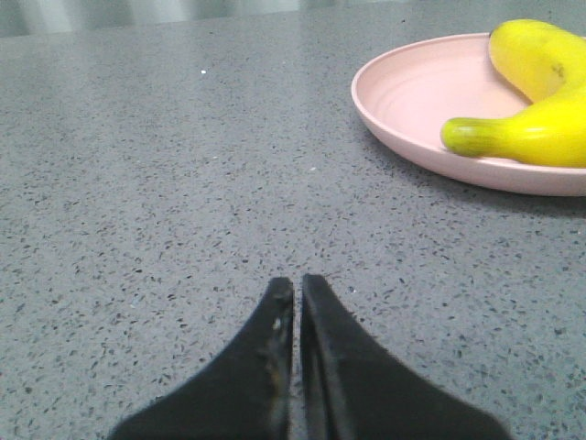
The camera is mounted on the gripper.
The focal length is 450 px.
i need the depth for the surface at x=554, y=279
roughly 18 cm

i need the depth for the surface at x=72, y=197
roughly 25 cm

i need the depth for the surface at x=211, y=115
roughly 33 cm

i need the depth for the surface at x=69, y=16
roughly 60 cm

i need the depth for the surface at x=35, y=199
roughly 25 cm

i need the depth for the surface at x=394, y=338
roughly 16 cm

